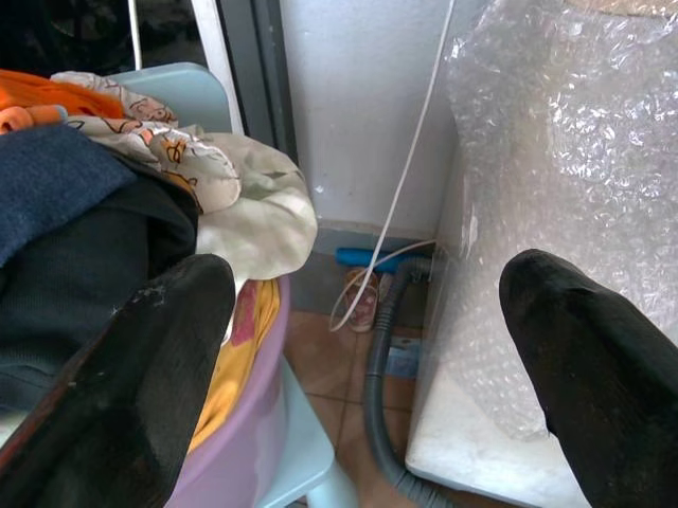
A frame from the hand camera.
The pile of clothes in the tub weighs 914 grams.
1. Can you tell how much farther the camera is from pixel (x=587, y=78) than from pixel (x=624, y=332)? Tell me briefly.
11.6 cm, approximately.
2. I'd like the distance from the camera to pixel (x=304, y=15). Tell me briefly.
Depth: 71.4 cm.
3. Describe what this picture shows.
Two black gripper fingers reach into a cluttered corner with a tub piled with clothes on the left, a white object covered in bubble wrap on the right, and a hose and cord between them.
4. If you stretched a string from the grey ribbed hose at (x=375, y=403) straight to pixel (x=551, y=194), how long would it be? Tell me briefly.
It comes to 68.8 cm.
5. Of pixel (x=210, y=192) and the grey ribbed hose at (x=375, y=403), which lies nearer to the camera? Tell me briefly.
That would be pixel (x=210, y=192).
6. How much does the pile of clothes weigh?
914 grams
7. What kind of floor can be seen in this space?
The floor is covered in brownish-orange tiles.
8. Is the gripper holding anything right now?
No, the gripper's fingers are open with nothing held between them.
